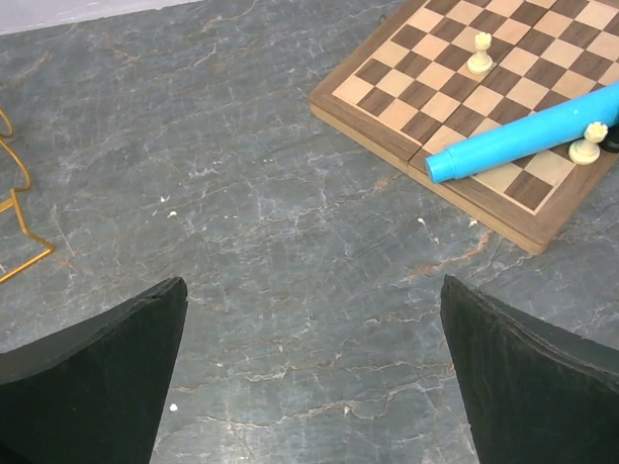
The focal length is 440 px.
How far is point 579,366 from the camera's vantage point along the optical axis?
7.2 cm

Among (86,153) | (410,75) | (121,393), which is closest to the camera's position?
(121,393)

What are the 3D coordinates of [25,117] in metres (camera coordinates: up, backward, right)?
(0.159, -0.609, -0.394)

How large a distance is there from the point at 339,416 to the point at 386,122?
11.18 inches

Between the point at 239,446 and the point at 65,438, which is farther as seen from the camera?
the point at 239,446

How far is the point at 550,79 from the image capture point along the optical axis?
426mm

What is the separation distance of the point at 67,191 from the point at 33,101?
0.19 m

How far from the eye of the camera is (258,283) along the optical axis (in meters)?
0.43

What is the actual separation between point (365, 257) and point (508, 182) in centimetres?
14.6

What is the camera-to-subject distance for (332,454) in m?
0.35

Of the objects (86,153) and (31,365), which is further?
(86,153)

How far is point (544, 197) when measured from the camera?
378 mm

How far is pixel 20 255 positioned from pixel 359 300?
397 mm

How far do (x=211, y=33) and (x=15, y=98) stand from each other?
303 millimetres

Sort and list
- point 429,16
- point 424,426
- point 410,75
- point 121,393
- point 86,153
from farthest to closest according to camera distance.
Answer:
point 86,153 > point 429,16 > point 410,75 > point 424,426 > point 121,393

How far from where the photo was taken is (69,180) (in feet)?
1.77

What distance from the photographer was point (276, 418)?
373 mm

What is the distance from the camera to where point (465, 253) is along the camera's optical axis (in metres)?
0.40

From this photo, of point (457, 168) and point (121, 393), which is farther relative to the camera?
point (457, 168)

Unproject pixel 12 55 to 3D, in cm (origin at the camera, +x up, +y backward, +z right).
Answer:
(27.4, -67.9, -45.9)

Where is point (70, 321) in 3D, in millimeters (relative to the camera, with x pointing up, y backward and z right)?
(-94, -456, -250)

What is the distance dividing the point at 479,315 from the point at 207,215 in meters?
0.40

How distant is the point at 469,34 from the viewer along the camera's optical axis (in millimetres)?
471
